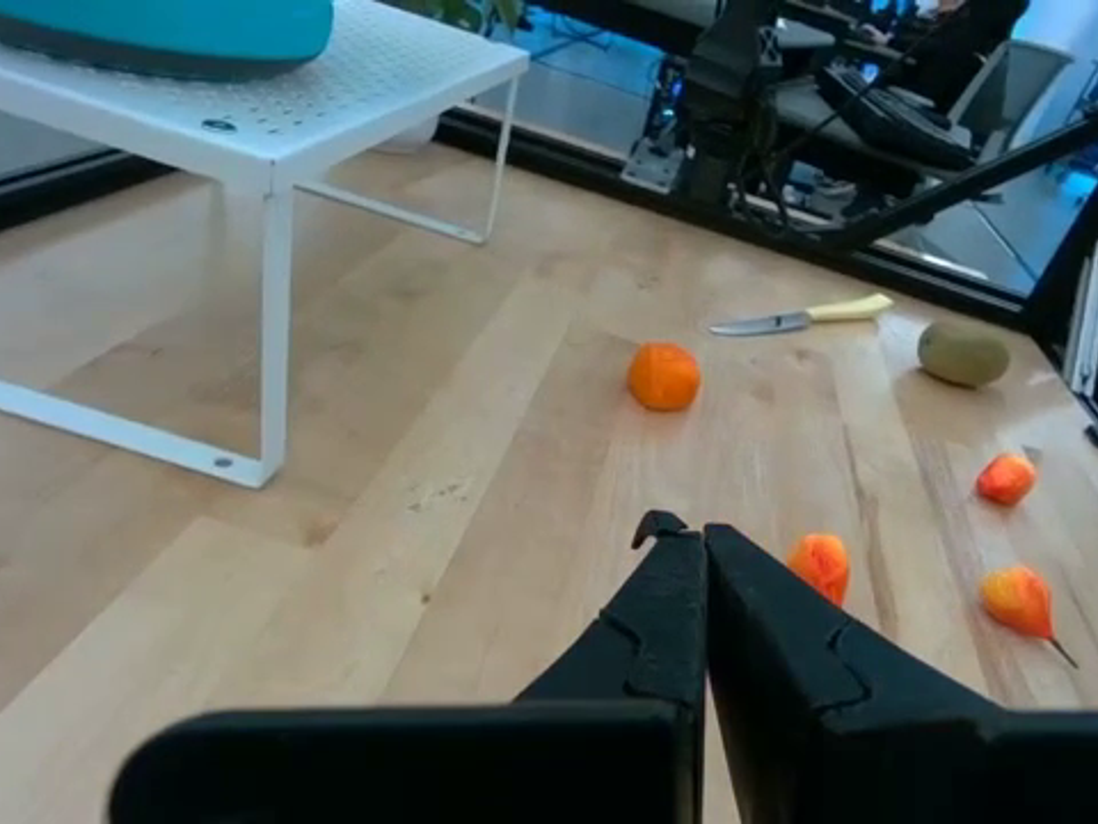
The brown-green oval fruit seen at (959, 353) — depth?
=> about 56.2 cm
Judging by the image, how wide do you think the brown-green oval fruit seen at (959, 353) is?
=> about 4.3 cm
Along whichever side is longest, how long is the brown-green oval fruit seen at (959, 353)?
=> about 7.0 cm
